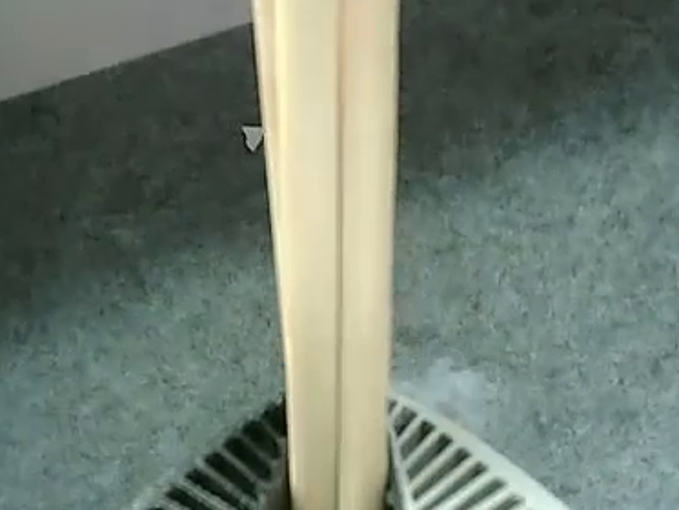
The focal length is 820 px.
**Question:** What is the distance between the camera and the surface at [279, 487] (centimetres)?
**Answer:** 11.0 centimetres, roughly.

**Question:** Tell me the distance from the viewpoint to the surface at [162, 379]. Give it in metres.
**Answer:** 0.312 metres, roughly.

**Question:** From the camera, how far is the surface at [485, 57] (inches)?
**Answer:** Depth: 13.8 inches.

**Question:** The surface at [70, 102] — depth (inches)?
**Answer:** 14.4 inches.

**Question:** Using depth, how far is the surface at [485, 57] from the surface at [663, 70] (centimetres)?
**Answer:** Best guess: 7.4 centimetres.

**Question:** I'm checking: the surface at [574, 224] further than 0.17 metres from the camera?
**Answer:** Yep

